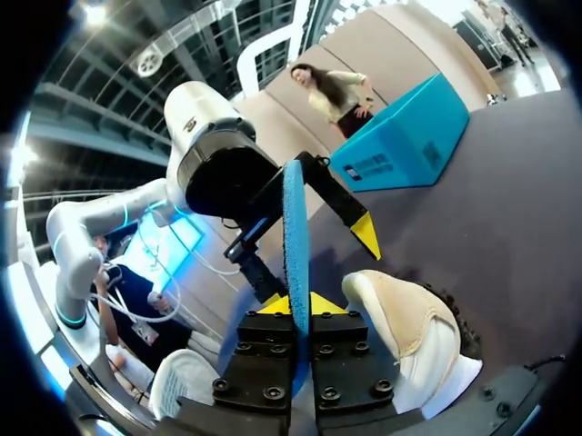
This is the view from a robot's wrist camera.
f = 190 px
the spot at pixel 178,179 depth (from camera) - 12.0 cm
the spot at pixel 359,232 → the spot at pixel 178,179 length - 14.6 cm
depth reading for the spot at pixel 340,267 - 34.5 cm
